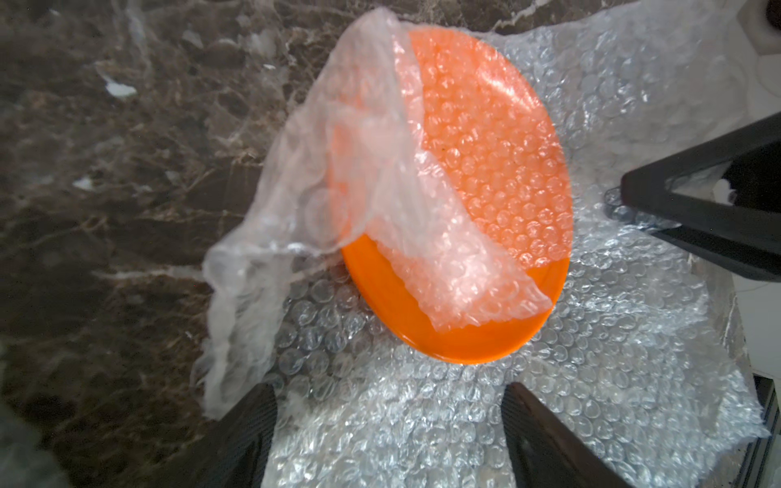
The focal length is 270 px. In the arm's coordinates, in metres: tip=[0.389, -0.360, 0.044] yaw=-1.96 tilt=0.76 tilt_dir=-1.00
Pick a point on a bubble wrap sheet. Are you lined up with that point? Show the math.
Bubble wrap sheet: at (389, 417)
Spot straight below the gripper: (357, 374)
Gap right in the picture ≈ 0.016 m
Gap up in the picture ≈ -0.020 m
Picture right, in the arm's axes = (cos(yaw), sin(yaw)) = (cos(-1.96), sin(-1.96)) = (-0.379, -0.925)
Picture up, in the arm's axes = (-sin(yaw), cos(yaw)) = (0.925, -0.379)
Move = gap right × picture right + gap up × picture up = 0.016 × (-0.379, -0.925) + (-0.020) × (0.925, -0.379) = (-0.025, -0.007) m
Target = tip + move = (0.389, -0.360) + (-0.025, -0.007) = (0.364, -0.367) m
Distance to move = √((-0.025)² + (-0.007)²) = 0.026 m
Lined up (within 0.02 m)? 0.026 ≥ 0.02, so no
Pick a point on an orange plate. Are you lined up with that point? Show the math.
Orange plate: at (492, 139)
Spot straight below the gripper: (357, 374)
Gap right in the picture ≈ 0.066 m
Gap up in the picture ≈ 0.107 m
Picture right, in the arm's axes = (cos(yaw), sin(yaw)) = (cos(-1.96), sin(-1.96)) = (-0.379, -0.925)
Picture up, in the arm's axes = (-sin(yaw), cos(yaw)) = (0.925, -0.379)
Move = gap right × picture right + gap up × picture up = 0.066 × (-0.379, -0.925) + 0.107 × (0.925, -0.379) = (0.074, -0.102) m
Target = tip + move = (0.389, -0.360) + (0.074, -0.102) = (0.463, -0.462) m
Distance to move = √(0.074² + (-0.102)²) = 0.126 m
Lined up (within 0.02 m)? 0.126 ≥ 0.02, so no
